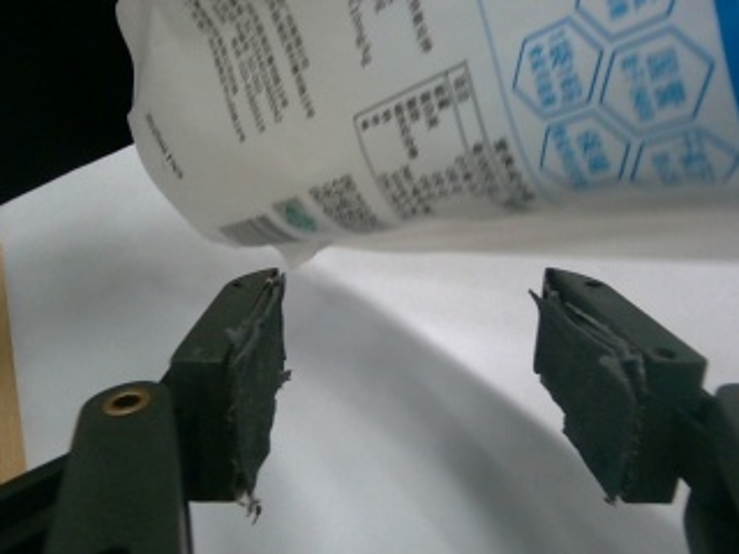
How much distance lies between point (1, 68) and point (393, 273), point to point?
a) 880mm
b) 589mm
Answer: a) 880mm
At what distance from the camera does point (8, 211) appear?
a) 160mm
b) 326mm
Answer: b) 326mm
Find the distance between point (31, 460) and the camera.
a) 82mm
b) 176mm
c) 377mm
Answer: b) 176mm
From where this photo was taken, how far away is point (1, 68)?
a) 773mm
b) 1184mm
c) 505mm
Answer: a) 773mm
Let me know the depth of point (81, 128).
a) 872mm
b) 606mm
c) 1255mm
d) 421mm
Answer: a) 872mm
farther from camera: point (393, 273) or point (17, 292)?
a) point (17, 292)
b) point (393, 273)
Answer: a) point (17, 292)
